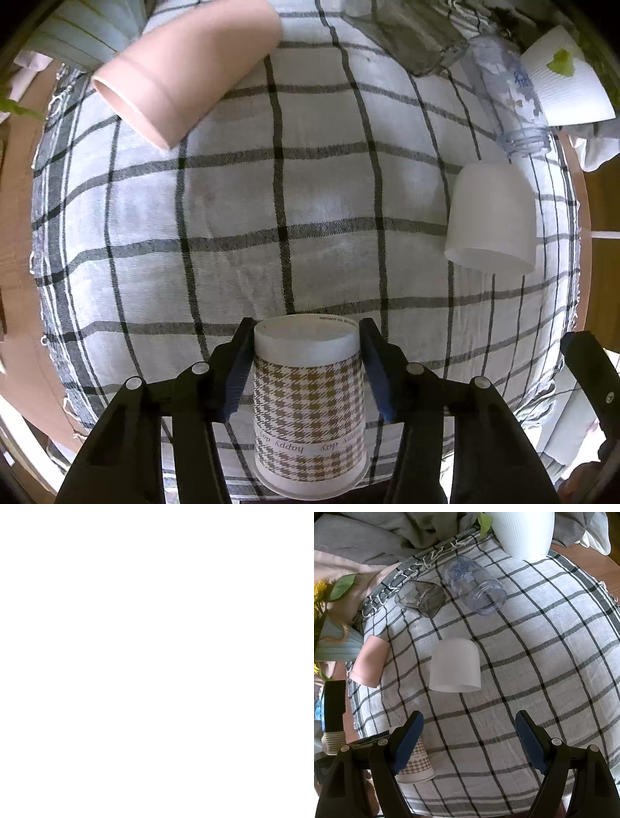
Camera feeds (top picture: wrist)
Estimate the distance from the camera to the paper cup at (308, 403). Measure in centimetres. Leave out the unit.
8

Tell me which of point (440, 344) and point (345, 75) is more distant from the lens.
point (440, 344)

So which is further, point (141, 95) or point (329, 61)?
point (329, 61)

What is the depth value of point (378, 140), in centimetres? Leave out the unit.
14

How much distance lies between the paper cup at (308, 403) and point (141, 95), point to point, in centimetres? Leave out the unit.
15

